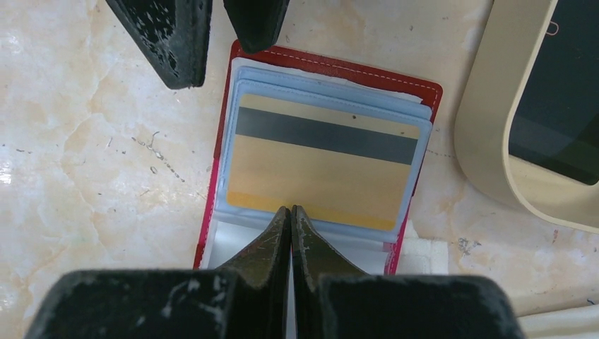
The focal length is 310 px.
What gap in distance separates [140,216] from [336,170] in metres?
0.102

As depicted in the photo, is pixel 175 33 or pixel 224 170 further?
pixel 224 170

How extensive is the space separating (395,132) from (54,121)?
0.530 feet

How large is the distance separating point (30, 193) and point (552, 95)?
0.857 ft

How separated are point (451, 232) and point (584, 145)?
7.9cm

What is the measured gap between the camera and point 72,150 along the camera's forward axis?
0.147m

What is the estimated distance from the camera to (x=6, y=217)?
0.493 feet

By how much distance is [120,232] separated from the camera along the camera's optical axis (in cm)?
15.6

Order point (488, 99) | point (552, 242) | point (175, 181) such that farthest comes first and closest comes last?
point (552, 242) → point (175, 181) → point (488, 99)

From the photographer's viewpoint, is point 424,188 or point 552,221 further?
point 424,188

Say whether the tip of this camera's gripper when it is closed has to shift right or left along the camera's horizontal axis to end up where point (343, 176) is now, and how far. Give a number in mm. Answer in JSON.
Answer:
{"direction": "right", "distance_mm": 25}

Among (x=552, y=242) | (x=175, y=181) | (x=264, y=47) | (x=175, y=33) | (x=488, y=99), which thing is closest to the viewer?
(x=175, y=33)

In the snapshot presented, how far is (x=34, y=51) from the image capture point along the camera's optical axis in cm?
13.8

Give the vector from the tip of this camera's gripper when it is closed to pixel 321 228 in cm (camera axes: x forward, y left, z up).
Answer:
(0.1, -1.5, -0.7)

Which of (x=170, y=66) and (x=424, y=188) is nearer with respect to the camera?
(x=170, y=66)

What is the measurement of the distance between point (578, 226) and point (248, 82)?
0.152m

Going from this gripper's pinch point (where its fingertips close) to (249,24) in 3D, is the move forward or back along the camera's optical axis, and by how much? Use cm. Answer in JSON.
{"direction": "back", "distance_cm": 4.7}

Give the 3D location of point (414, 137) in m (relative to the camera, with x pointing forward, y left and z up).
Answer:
(0.143, -0.054, 0.016)

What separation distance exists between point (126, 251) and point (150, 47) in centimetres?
12.1

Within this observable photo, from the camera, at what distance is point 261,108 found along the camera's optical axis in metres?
0.138

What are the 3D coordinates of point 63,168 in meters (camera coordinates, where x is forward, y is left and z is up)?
(0.148, 0.116, 0.002)

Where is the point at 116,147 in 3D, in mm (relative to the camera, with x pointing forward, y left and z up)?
(148, 90, 12)

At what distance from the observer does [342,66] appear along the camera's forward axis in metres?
0.147

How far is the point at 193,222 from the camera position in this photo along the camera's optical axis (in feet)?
0.518

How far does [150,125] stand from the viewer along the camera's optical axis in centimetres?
14.7

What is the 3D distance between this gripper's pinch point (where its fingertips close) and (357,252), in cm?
3.9

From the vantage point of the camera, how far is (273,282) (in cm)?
6.4
